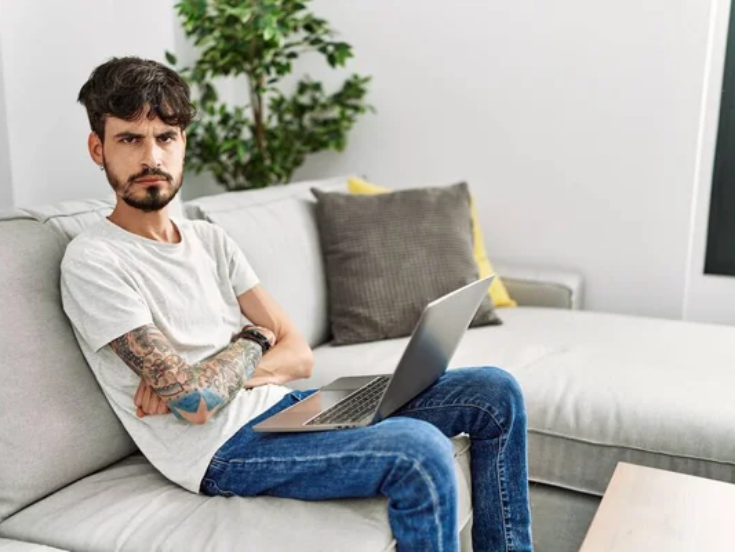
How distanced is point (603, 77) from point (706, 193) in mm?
538

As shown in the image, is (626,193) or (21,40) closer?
(21,40)

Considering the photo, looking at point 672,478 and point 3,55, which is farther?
point 3,55

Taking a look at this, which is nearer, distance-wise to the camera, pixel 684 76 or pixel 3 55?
pixel 3 55

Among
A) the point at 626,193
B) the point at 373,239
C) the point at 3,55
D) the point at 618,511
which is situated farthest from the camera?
the point at 626,193

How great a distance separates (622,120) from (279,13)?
3.96 ft

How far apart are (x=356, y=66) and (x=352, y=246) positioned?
109 centimetres

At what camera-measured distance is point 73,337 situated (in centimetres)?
146

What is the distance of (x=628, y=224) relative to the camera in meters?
2.76

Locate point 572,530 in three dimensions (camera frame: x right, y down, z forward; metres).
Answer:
(0.46, 0.57, 1.80)

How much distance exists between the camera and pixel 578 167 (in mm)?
2802

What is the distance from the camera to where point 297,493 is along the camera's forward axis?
1.34 m

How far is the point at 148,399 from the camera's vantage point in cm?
138

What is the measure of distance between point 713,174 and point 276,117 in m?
1.65

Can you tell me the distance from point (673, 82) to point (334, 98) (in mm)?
1192

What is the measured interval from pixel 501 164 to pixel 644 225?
55 centimetres

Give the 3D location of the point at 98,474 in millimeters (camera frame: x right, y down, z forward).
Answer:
(-506, 373, 1478)

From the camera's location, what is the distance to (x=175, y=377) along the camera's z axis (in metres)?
1.33

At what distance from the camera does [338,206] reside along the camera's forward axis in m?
2.34

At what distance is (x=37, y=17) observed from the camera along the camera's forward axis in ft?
6.31

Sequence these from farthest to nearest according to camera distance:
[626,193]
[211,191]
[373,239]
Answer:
[211,191], [626,193], [373,239]

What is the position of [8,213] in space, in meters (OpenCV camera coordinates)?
(-0.69, -0.12, 1.51)

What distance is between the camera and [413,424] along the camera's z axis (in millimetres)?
1334
